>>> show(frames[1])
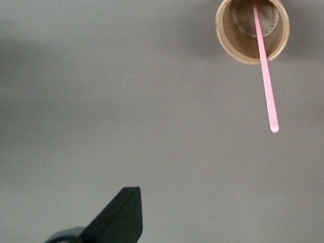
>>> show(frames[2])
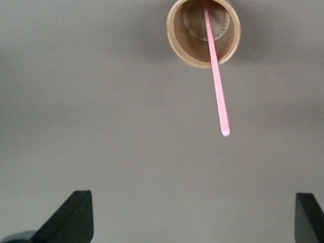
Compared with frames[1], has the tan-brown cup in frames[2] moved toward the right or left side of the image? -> left
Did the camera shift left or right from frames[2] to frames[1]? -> left
